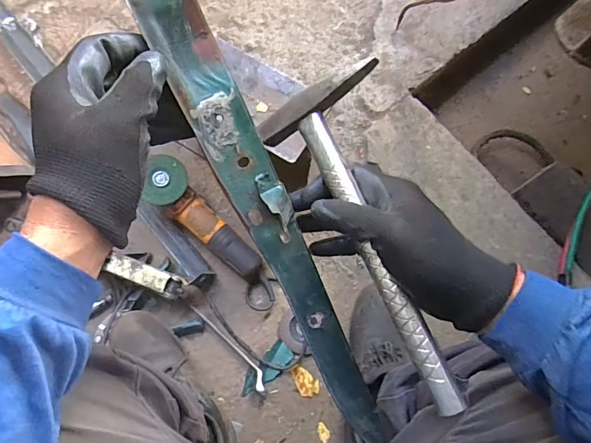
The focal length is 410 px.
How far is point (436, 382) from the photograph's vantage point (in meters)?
0.31

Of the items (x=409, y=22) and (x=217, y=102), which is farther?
(x=409, y=22)

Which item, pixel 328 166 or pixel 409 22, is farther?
pixel 409 22

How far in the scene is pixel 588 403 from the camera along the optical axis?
28.1 centimetres

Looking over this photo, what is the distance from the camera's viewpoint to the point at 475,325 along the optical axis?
31.3 centimetres

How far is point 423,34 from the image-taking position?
946mm

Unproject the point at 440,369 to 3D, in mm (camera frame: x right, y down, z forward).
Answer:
(105, 107, 312)

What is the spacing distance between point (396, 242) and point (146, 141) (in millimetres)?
182

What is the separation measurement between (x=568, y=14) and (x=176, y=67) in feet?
2.46

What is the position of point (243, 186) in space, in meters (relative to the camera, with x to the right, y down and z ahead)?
(-0.043, -0.028, 0.331)

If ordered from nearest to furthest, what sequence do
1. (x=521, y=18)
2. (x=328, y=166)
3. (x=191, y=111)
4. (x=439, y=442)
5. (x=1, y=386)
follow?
1. (x=1, y=386)
2. (x=191, y=111)
3. (x=328, y=166)
4. (x=439, y=442)
5. (x=521, y=18)

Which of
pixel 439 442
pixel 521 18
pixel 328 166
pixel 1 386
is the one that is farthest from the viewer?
pixel 521 18

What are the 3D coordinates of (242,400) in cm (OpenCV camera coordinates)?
(-10.0, 32.6, 76.3)

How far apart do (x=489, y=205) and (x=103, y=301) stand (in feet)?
2.59

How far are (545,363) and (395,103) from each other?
2.345 feet

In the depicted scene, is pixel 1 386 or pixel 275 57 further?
pixel 275 57

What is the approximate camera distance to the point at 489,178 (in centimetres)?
87.8

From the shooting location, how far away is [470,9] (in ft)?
3.15

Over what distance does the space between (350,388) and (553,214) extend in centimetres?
68.3

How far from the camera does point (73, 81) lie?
253 millimetres

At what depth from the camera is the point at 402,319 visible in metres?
0.32

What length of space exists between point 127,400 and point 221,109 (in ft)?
0.90

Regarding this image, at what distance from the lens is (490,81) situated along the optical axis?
3.455 feet
